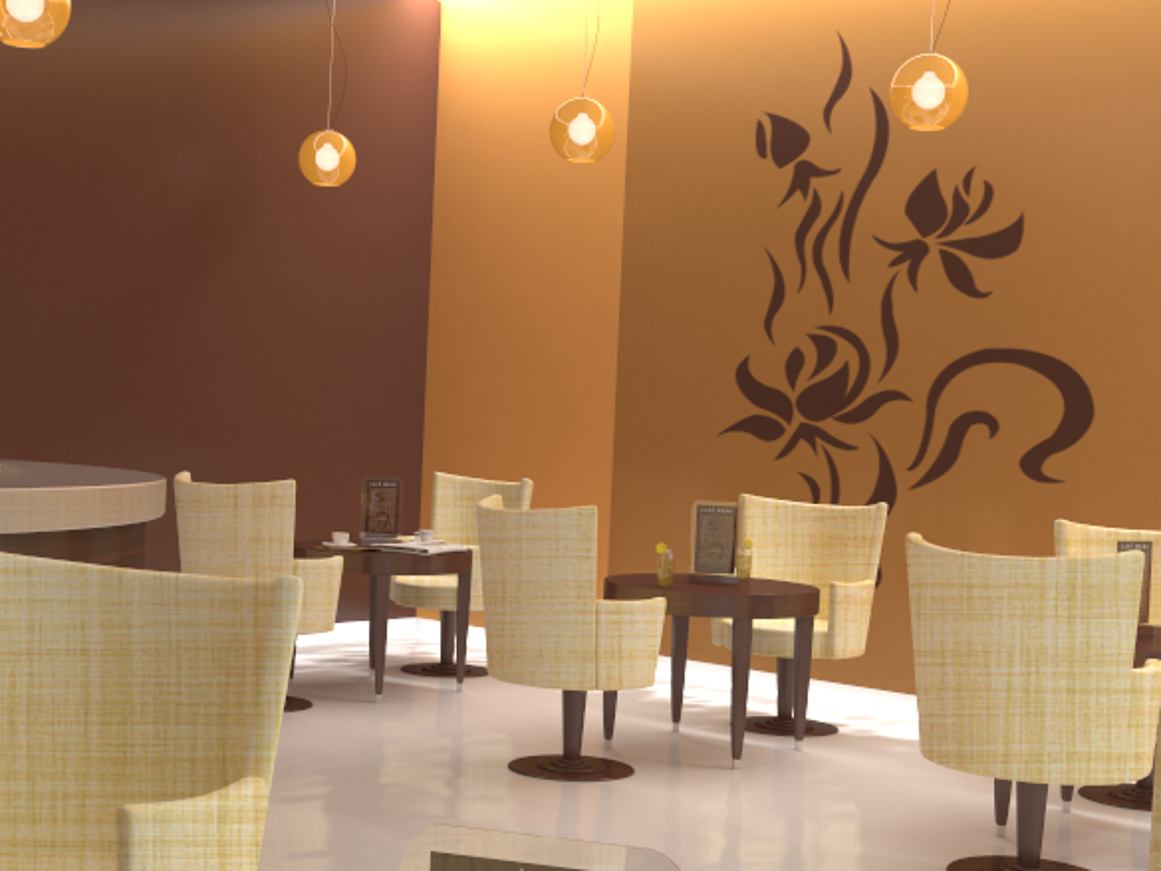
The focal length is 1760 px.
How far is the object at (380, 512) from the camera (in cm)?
843.2
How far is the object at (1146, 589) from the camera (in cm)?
584.5
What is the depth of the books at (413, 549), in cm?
821.7
